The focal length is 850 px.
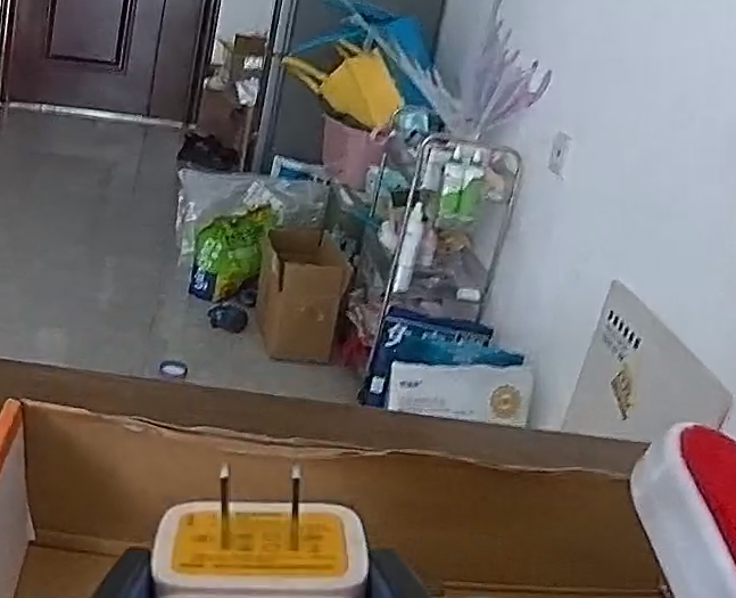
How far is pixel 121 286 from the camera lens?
8.270 ft

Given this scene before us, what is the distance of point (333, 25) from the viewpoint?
8.929 ft

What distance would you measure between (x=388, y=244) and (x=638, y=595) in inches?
68.03

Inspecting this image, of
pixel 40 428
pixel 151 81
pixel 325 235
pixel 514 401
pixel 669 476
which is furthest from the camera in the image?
pixel 151 81

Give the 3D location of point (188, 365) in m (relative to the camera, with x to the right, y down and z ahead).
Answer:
(-0.462, 0.169, 2.154)

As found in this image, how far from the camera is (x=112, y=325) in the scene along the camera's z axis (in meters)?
2.27

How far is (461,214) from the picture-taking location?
1.86 metres

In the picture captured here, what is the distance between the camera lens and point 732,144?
1.20 metres

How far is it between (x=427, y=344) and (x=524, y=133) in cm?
58.2

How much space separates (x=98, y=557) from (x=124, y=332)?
2.00 m

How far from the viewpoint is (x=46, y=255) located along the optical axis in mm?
2616

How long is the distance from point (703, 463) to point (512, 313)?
1723 mm

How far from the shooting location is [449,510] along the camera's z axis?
35.2 cm

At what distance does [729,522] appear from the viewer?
0.680ft

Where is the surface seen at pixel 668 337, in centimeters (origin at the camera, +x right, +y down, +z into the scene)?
(47.6, 5.5, 128.6)

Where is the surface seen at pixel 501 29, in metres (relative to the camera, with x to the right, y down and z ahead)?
(0.379, -0.745, 2.260)

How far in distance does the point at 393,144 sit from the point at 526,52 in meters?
0.42

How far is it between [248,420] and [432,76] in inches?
79.42

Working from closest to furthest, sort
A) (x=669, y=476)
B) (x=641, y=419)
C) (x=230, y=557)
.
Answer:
(x=230, y=557), (x=669, y=476), (x=641, y=419)

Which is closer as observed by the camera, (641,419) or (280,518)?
(280,518)

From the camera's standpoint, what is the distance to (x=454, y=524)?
355 millimetres

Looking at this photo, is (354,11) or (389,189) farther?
(354,11)

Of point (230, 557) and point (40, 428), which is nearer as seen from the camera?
point (230, 557)
